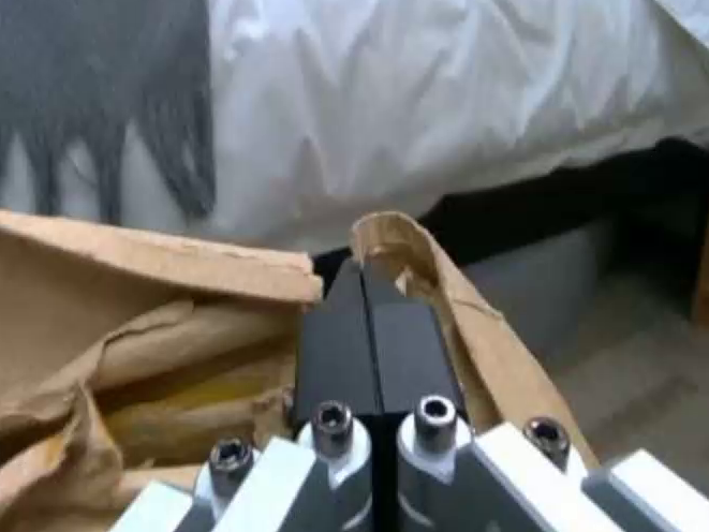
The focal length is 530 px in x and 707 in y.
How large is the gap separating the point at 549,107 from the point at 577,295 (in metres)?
0.428

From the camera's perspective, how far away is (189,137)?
1.595 ft

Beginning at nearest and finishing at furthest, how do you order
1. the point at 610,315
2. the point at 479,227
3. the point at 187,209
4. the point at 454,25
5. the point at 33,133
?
the point at 33,133 < the point at 187,209 < the point at 454,25 < the point at 479,227 < the point at 610,315

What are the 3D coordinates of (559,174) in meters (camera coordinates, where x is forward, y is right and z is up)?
(0.898, 0.340, 0.116)

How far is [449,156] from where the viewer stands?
66.9cm

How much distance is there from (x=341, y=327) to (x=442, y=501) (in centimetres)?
4.1

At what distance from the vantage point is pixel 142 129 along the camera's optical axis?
18.30 inches

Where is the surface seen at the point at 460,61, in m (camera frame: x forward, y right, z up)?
(0.663, 0.132, 0.193)

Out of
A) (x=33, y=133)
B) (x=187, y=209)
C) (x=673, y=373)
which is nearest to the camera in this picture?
(x=33, y=133)

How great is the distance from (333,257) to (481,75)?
10.26 inches

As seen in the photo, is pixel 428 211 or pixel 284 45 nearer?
pixel 284 45

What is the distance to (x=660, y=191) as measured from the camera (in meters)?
1.101

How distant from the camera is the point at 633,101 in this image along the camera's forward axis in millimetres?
878

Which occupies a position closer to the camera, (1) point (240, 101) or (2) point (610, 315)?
(1) point (240, 101)

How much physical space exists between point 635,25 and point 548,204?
0.828ft

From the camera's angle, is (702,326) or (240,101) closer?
(240,101)

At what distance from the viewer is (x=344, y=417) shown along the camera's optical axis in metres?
0.099

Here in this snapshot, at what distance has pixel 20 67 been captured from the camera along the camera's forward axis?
40.9cm

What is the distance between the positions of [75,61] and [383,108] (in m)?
0.322

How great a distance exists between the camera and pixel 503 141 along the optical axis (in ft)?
2.347

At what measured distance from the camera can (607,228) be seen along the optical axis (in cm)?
114.0

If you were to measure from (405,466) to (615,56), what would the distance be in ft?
2.900

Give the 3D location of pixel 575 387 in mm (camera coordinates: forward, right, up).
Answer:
(971, 390, -161)
